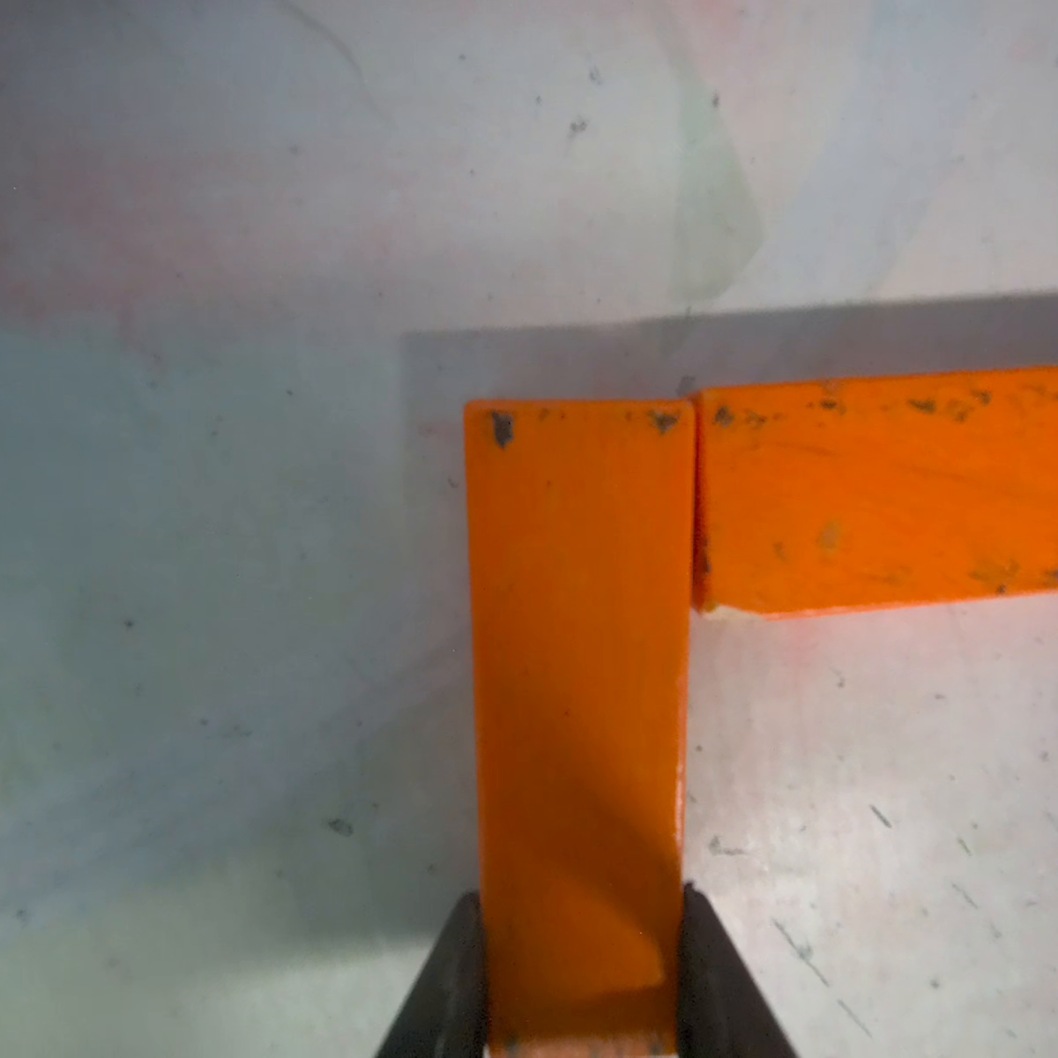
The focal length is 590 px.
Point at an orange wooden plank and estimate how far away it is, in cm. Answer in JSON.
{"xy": [1037, 479], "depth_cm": 7.7}
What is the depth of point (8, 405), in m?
0.078
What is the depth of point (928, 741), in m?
0.097
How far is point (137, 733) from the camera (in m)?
0.088
